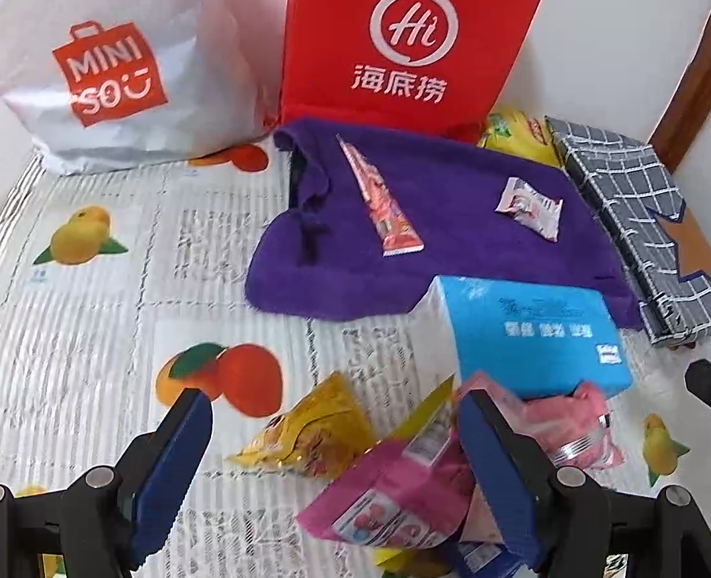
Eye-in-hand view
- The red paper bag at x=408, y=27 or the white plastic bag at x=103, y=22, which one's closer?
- The white plastic bag is nearer.
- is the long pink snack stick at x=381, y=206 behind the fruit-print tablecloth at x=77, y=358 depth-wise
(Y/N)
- Y
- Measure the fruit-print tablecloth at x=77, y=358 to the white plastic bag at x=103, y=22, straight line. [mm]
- It's about 251 mm.
